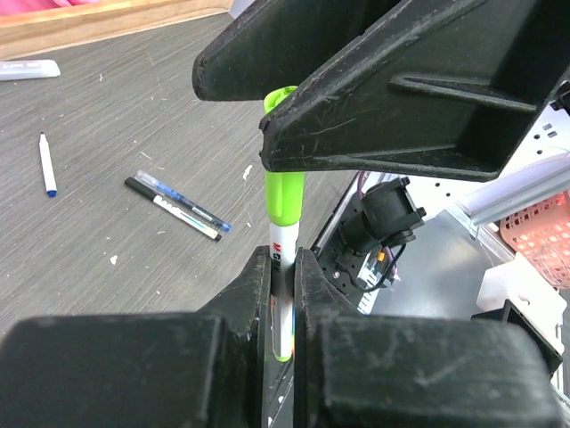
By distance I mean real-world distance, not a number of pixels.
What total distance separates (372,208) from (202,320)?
46.8 centimetres

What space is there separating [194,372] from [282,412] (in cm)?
43.7

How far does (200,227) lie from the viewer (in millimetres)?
463

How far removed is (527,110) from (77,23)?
56.2 centimetres

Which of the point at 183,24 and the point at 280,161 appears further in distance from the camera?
the point at 183,24

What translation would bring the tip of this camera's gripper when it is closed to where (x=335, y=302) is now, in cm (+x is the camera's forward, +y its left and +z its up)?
(-6.2, -1.5, -0.5)

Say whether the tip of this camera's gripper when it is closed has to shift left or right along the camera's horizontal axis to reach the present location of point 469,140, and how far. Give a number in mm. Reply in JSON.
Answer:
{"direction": "right", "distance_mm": 63}

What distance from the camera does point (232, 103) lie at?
59.9 cm

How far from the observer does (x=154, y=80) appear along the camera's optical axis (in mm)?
539

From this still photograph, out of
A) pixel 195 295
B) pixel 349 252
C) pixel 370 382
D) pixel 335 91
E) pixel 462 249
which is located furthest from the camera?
pixel 462 249

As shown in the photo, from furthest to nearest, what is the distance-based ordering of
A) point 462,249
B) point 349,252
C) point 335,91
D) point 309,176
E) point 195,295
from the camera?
1. point 462,249
2. point 309,176
3. point 349,252
4. point 195,295
5. point 335,91

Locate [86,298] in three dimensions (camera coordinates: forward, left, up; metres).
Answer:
(0.371, 0.213, -0.089)

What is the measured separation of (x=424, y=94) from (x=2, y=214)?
1.428 ft

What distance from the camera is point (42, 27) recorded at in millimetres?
439

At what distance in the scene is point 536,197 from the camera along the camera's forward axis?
27.19 inches

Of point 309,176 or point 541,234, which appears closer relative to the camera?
point 309,176

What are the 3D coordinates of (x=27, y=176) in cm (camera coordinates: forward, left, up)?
(39.3, 29.4, 4.4)

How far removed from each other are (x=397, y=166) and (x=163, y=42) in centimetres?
60.3

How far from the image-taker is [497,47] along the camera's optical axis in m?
0.098

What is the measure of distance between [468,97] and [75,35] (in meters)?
0.560

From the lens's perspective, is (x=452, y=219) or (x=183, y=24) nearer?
(x=183, y=24)

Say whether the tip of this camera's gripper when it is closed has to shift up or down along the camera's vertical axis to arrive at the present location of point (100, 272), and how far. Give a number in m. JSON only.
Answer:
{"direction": "down", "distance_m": 0.047}

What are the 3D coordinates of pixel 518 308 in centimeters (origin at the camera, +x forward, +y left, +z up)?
(59.9, -40.6, -16.2)

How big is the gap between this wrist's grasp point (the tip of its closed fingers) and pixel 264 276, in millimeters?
42

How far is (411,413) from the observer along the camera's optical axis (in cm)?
2.9

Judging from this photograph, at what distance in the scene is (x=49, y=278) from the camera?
36.2 centimetres

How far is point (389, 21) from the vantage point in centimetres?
7.9
